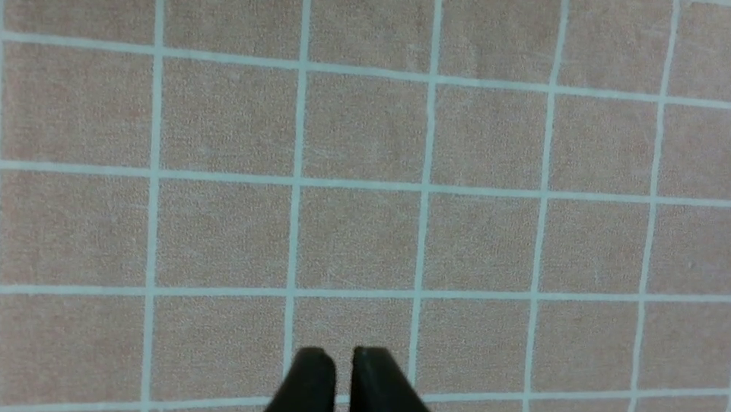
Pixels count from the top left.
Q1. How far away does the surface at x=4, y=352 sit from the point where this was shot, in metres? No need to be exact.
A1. Depth: 0.22 metres.

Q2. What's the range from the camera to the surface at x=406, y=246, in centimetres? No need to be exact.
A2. Estimated at 26 centimetres.

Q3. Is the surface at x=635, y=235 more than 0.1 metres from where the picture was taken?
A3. Yes.

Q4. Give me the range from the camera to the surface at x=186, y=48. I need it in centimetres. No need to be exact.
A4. 23 centimetres, roughly.

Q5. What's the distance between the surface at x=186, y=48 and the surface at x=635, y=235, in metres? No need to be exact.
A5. The distance is about 0.19 metres.

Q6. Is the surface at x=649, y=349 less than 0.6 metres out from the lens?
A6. Yes.

